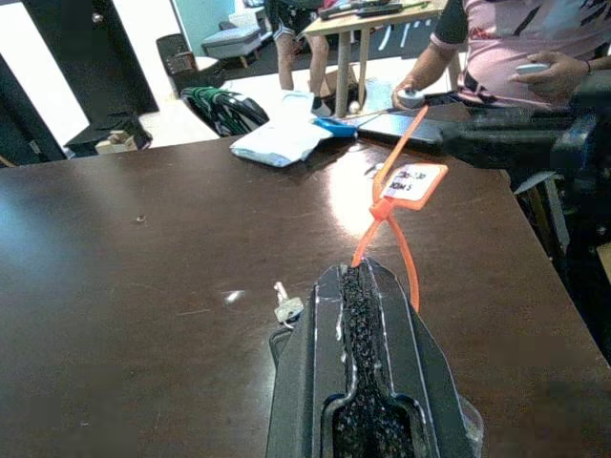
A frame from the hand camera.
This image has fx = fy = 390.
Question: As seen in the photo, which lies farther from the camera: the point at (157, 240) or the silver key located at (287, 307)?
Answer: point at (157, 240)

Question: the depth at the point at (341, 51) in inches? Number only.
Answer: 53.6

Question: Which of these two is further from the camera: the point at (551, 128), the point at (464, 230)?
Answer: point at (464, 230)

